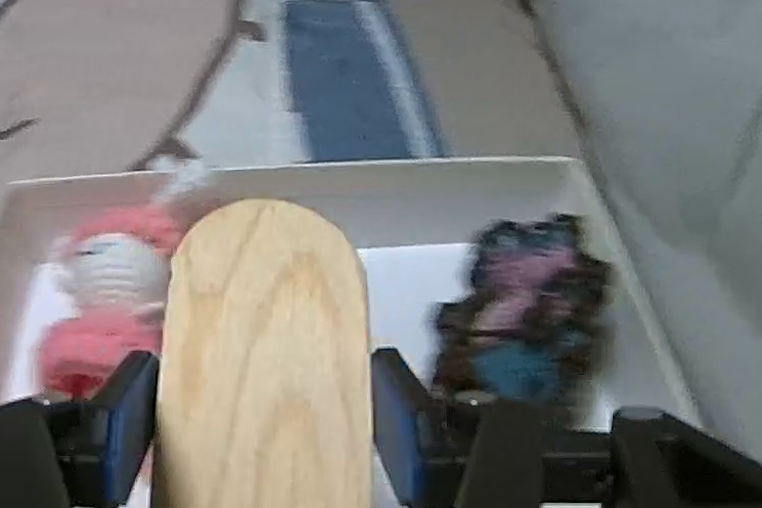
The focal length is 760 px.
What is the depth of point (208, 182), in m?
0.331
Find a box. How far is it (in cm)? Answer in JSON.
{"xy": [414, 219], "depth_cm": 36.0}
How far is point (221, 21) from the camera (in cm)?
50.2
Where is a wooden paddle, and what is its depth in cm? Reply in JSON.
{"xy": [261, 481], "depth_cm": 11.9}
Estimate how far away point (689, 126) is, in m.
0.349
